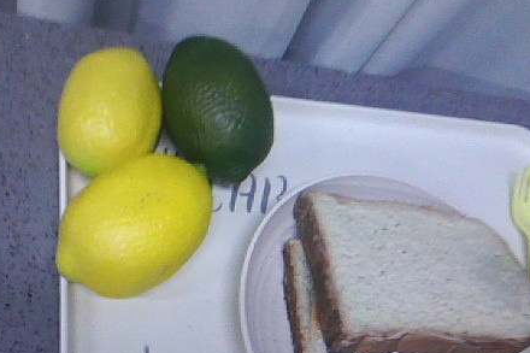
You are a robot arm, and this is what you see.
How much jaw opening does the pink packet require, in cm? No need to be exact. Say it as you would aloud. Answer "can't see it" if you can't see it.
can't see it
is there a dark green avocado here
Yes
